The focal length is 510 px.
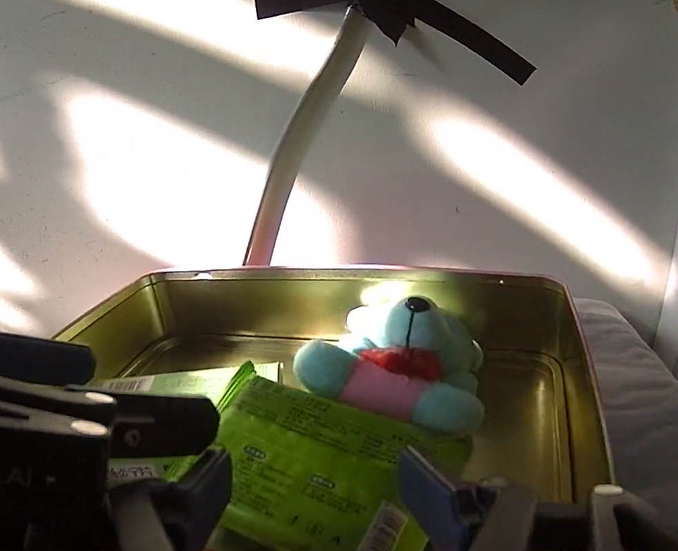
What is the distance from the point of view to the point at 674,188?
1.230 ft

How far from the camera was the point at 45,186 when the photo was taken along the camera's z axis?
1.234ft

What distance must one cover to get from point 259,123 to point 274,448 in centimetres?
24.0

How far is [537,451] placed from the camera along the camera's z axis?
25.4cm

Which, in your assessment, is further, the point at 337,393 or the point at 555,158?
the point at 555,158

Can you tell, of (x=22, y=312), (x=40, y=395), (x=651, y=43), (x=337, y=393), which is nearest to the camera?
(x=40, y=395)

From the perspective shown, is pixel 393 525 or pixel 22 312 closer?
pixel 393 525

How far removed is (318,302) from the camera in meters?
0.359

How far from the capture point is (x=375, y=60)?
0.343 metres

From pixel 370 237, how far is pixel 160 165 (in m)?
0.172

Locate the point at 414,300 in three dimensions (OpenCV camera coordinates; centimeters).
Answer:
(4.0, 1.3, 27.0)

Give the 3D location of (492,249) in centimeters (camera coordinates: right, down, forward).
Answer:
(12.4, -2.3, 40.3)

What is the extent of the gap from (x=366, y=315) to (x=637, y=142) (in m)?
0.273

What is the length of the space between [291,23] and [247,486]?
0.977 feet

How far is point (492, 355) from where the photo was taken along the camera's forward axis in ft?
1.086

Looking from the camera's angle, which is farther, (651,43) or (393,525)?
(651,43)

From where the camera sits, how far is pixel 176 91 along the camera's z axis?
1.146ft

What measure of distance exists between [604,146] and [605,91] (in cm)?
4.5

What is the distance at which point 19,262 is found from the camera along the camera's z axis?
0.404 metres

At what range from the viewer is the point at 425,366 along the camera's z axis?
258 millimetres

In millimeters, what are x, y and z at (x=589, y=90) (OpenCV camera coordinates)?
(192, -148, 346)

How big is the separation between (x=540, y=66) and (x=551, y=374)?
0.732 feet

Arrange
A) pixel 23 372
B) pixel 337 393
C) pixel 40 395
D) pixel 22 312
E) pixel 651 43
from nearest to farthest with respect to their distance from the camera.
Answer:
pixel 40 395 < pixel 23 372 < pixel 337 393 < pixel 651 43 < pixel 22 312
